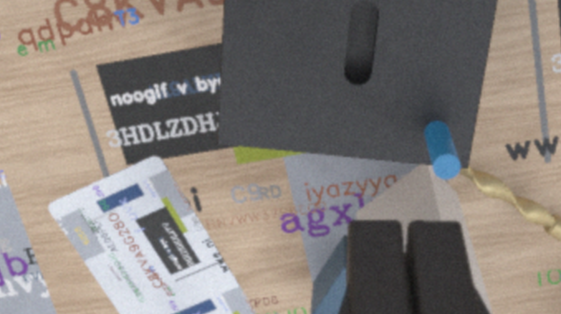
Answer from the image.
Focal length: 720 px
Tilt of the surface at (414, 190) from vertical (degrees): 0
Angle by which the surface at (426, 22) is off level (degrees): 0
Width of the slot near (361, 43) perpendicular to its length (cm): 0.8
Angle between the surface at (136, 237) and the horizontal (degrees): 0
